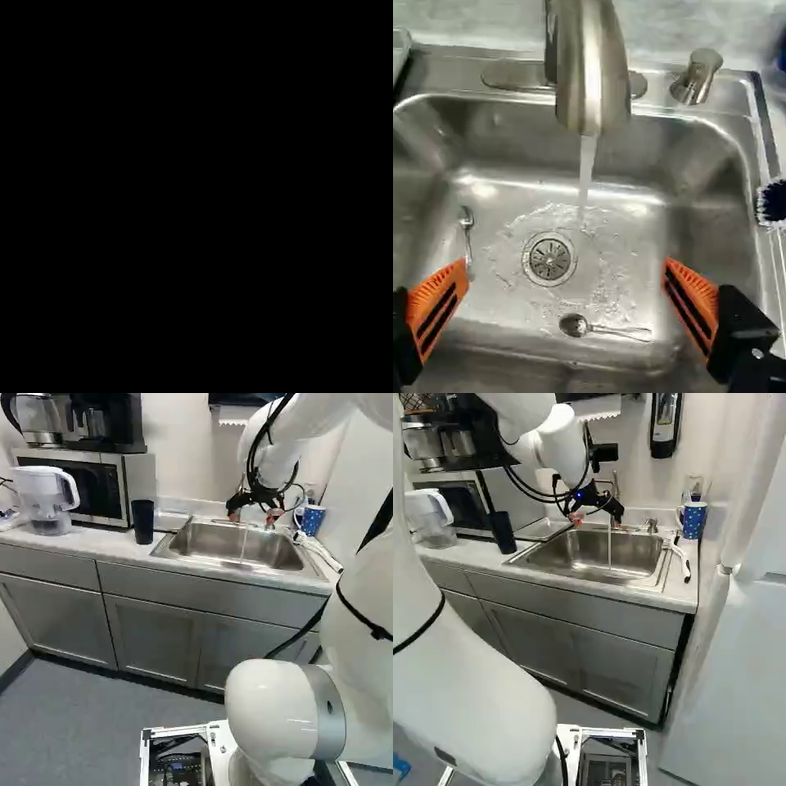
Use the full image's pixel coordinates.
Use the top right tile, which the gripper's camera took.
What's the minimum gripper opening that fits around the soap pump @ (x=698, y=77)?
41 mm
What's nearer the camera in this picture, the soap pump @ (x=698, y=77) or the faucet @ (x=591, y=52)?
the faucet
How much is the distance from the soap pump @ (x=698, y=77) to the faucet @ (x=591, y=52)?
270 mm
